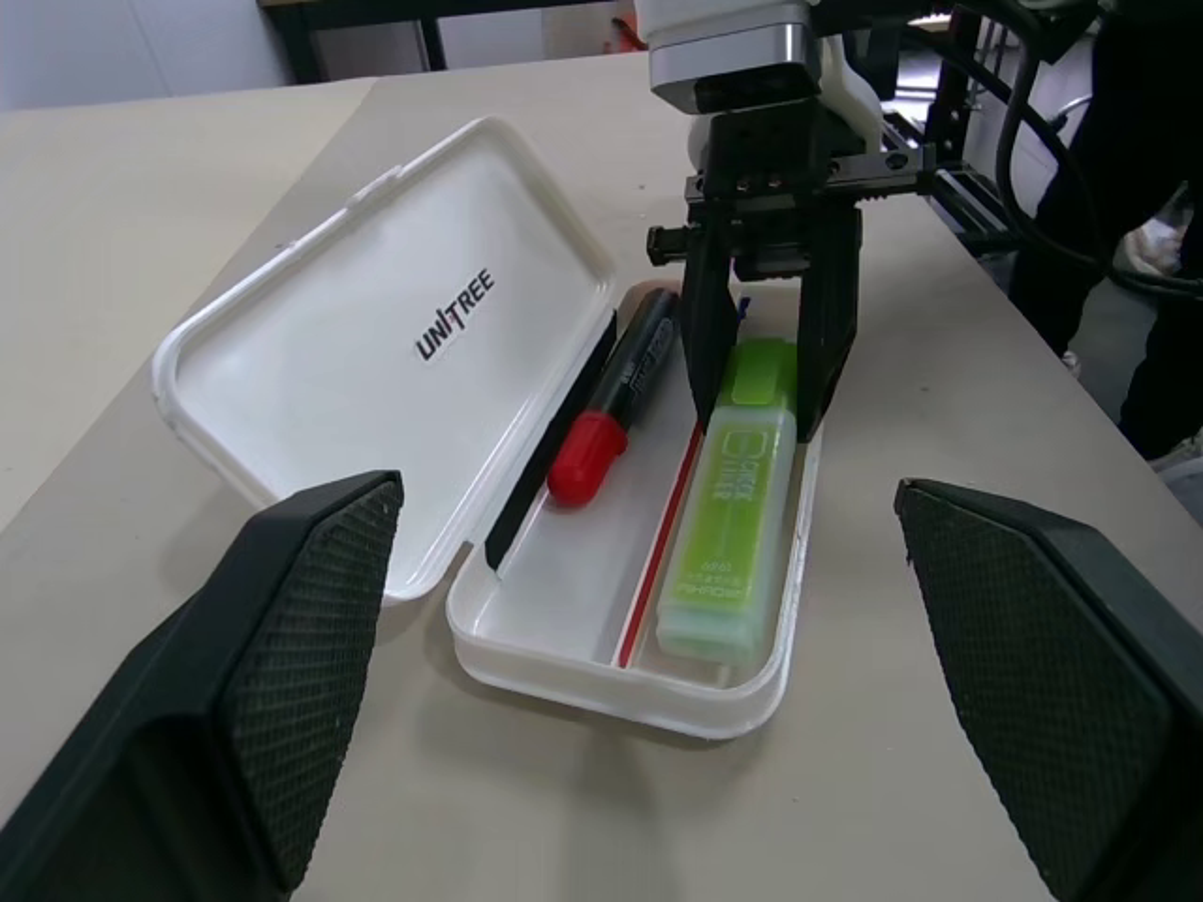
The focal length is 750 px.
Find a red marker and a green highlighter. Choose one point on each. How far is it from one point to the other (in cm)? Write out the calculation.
Red marker: at (617, 386), depth ≈ 25.5 cm
Green highlighter: at (737, 512), depth ≈ 19.8 cm
Difference in the image plane ≈ 4.9 cm
Depth difference = 25.5 - 19.8 = 5.7 cm
Straight-line distance = sqrt(difference in the image plane^2 + depth difference^2) = sqrt(4.9^2 + 5.7^2) = 7.5 cm
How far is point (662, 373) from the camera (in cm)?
27.8
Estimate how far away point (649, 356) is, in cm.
27.2
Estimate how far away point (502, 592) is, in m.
0.206
